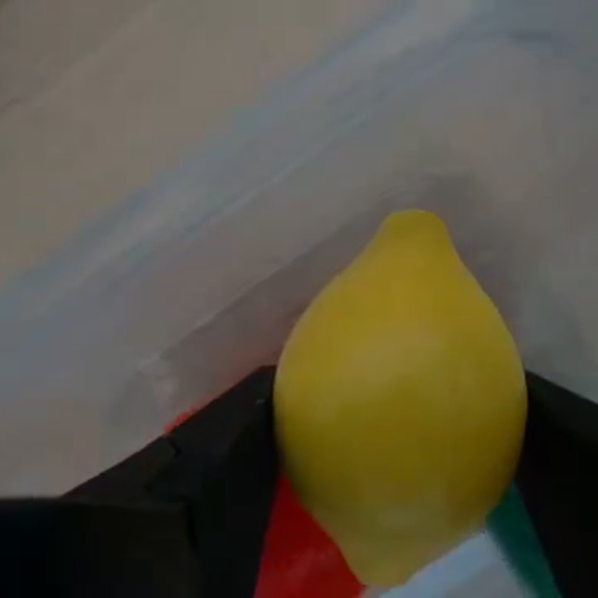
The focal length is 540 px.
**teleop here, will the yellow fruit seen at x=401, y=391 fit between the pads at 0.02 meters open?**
nope

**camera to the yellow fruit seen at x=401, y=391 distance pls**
Close to 7.9 centimeters.

